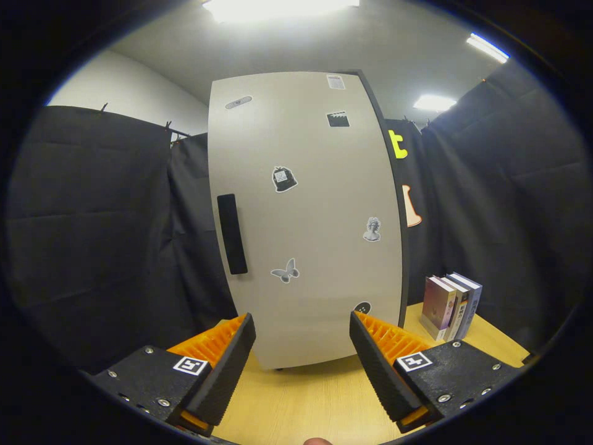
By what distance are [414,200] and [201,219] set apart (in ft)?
3.88

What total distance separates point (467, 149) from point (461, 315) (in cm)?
96.6

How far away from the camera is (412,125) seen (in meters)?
1.16

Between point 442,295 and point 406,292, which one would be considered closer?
point 406,292

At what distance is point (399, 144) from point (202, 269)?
1444 millimetres

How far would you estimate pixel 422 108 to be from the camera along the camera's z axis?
7.201 feet

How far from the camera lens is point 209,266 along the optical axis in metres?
0.90

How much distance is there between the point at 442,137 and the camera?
0.91 meters

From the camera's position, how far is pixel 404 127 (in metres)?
1.15

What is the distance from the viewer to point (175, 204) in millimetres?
1007

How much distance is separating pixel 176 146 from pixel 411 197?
1541 millimetres

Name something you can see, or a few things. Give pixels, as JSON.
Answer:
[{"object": "cabinet", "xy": [304, 216]}, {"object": "butterfly", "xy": [288, 271]}, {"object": "dark vertical handle", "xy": [231, 233]}, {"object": "wooden table", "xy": [304, 402]}, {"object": "bust", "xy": [372, 229]}]

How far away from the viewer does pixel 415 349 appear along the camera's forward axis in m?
0.07

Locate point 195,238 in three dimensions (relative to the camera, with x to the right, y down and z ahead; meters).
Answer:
(-0.517, 0.087, 0.943)

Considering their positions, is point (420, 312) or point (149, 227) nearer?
point (420, 312)

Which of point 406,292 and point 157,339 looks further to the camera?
point 157,339

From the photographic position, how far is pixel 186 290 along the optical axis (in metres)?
0.92

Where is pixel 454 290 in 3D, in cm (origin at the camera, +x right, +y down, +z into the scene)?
(41.2, 19.9, 38.2)
